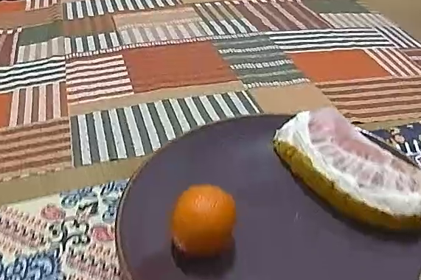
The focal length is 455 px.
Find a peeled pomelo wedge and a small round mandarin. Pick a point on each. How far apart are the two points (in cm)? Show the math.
Peeled pomelo wedge: pixel (364, 181), depth ≈ 23.8 cm
Small round mandarin: pixel (203, 220), depth ≈ 22.1 cm
Gap across the image ≈ 9.7 cm
Depth gap = 23.8 - 22.1 = 1.7 cm
Total distance = sqrt(gap across the image^2 + depth gap^2) = sqrt(9.7^2 + 1.7^2) = 9.8 cm
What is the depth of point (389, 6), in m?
1.047
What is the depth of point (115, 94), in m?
0.737
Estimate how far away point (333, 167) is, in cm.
25.1
